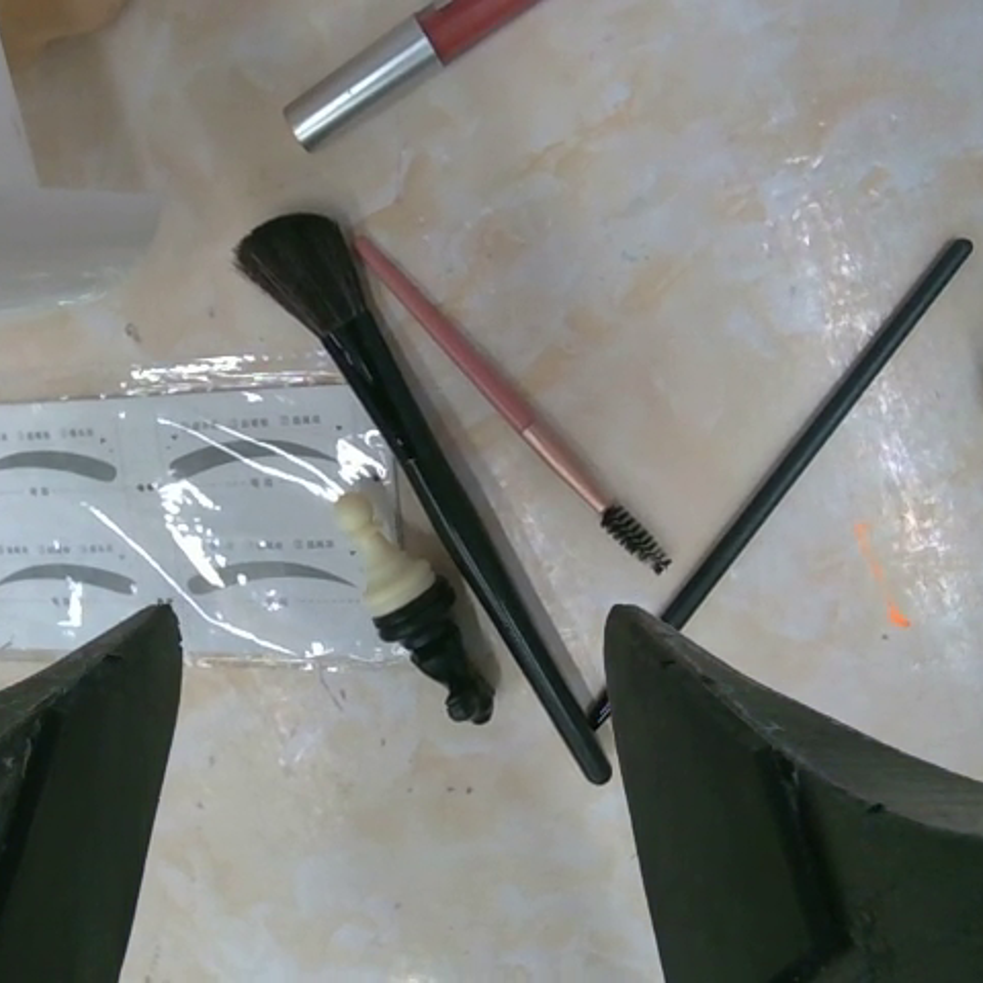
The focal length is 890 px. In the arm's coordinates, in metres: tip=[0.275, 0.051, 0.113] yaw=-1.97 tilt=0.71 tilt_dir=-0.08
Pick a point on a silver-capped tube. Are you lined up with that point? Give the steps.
Silver-capped tube: at (408, 52)
Spot straight below the gripper: (491, 502)
Gap right in the picture ≈ -0.020 m
Gap up in the picture ≈ 0.111 m
Picture right, in the arm's axes = (cos(yaw), sin(yaw)) = (cos(-1.97), sin(-1.97)) = (-0.389, -0.921)
Picture up, in the arm's axes = (-sin(yaw), cos(yaw)) = (0.921, -0.389)
Move = gap right × picture right + gap up × picture up = -0.020 × (-0.389, -0.921) + 0.111 × (0.921, -0.389) = (0.110, -0.025) m
Goal = tip + move = (0.275, 0.051) + (0.110, -0.025) = (0.385, 0.026) m
Length of the move = √(0.110² + (-0.025)²) = 0.113 m
Lined up (within 0.02 m)? 0.113 ≥ 0.02, so no
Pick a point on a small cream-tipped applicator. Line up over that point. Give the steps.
Small cream-tipped applicator: at (408, 584)
Spot straight below the gripper: (491, 502)
Gap right in the picture ≈ -0.019 m
Gap up in the picture ≈ -0.020 m
Picture right, in the arm's axes = (cos(yaw), sin(yaw)) = (cos(-1.97), sin(-1.97)) = (-0.389, -0.921)
Picture up, in the arm's axes = (-sin(yaw), cos(yaw)) = (0.921, -0.389)
Move = gap right × picture right + gap up × picture up = -0.019 × (-0.389, -0.921) + (-0.020) × (0.921, -0.389) = (-0.011, 0.025) m
Goal = tip + move = (0.275, 0.051) + (-0.011, 0.025) = (0.264, 0.076) m
Length of the move = √((-0.011)² + 0.025²) = 0.027 m
Lined up before the move (within 0.02 m)? 0.027 ≥ 0.02, so no
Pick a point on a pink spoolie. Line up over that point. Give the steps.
Pink spoolie: at (515, 414)
Spot straight below the gripper: (491, 502)
Gap right in the picture ≈ 0.007 m
Gap up in the picture ≈ 0.025 m
Picture right, in the arm's axes = (cos(yaw), sin(yaw)) = (cos(-1.97), sin(-1.97)) = (-0.389, -0.921)
Picture up, in the arm's axes = (-sin(yaw), cos(yaw)) = (0.921, -0.389)
Move = gap right × picture right + gap up × picture up = 0.007 × (-0.389, -0.921) + 0.025 × (0.921, -0.389) = (0.020, -0.016) m
Goal = tip + move = (0.275, 0.051) + (0.020, -0.016) = (0.295, 0.035) m
Length of the move = √(0.020² + (-0.016)²) = 0.026 m
Lined up before the move (within 0.02 m)? 0.026 ≥ 0.02, so no
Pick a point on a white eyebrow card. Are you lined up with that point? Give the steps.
White eyebrow card: at (142, 523)
Spot straight below the gripper: (491, 502)
Gap right in the picture ≈ -0.106 m
Gap up in the picture ≈ -0.013 m
Picture right, in the arm's axes = (cos(yaw), sin(yaw)) = (cos(-1.97), sin(-1.97)) = (-0.389, -0.921)
Picture up, in the arm's axes = (-sin(yaw), cos(yaw)) = (0.921, -0.389)
Move = gap right × picture right + gap up × picture up = -0.106 × (-0.389, -0.921) + (-0.013) × (0.921, -0.389) = (0.029, 0.103) m
Goal = tip + move = (0.275, 0.051) + (0.029, 0.103) = (0.304, 0.154) m
Length of the move = √(0.029² + 0.103²) = 0.107 m
Lined up (within 0.02 m)? 0.107 ≥ 0.02, so no
